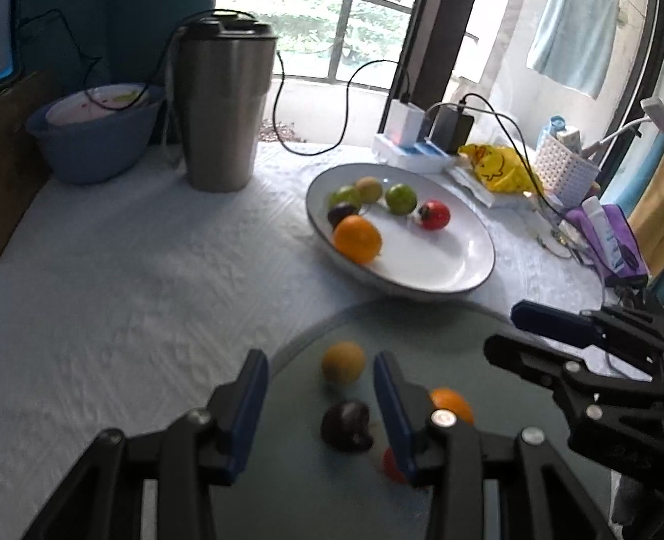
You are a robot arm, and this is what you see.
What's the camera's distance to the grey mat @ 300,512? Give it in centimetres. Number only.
11.7

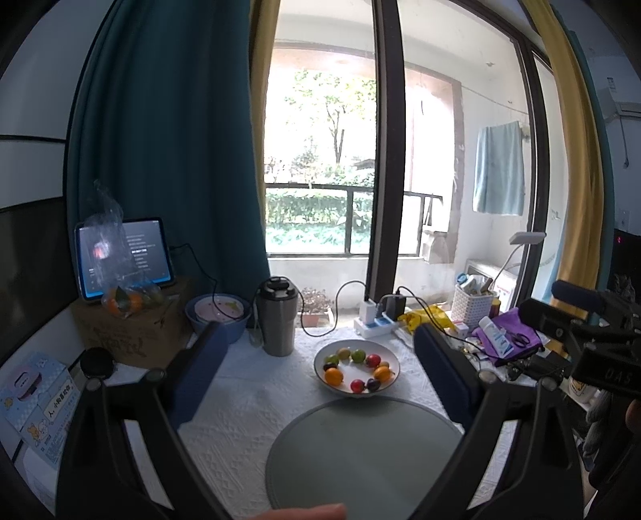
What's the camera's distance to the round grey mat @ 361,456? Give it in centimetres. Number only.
27.5

